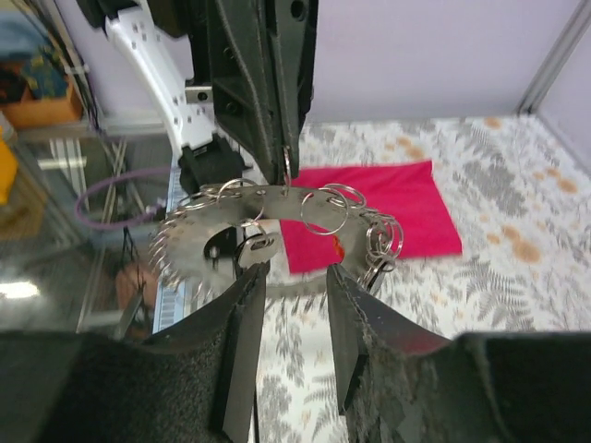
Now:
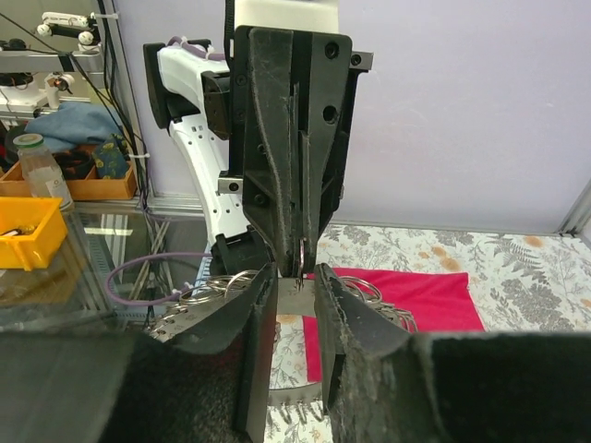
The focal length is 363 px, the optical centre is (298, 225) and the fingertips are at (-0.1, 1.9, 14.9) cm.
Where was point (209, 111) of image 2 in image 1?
[154, 7]
